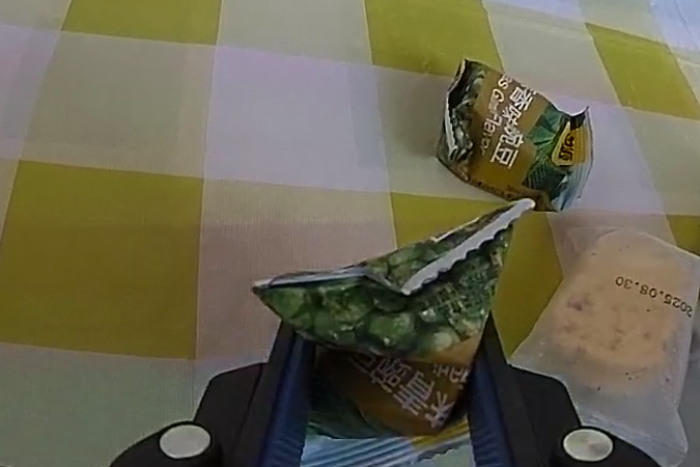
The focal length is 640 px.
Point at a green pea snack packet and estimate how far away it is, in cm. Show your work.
Position in the image: (509, 143)
Edge pixels: (445, 109), (587, 175)
Size in pixels = sqrt((587 - 445)^2 + (175 - 109)^2) = 157 px
True size: about 5.2 cm
Distance = focal length * true size / size in pixels = 640 * 5.2 / 157 = 21.2 cm
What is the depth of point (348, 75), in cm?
22.5
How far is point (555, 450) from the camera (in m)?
0.08
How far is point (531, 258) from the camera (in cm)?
20.1
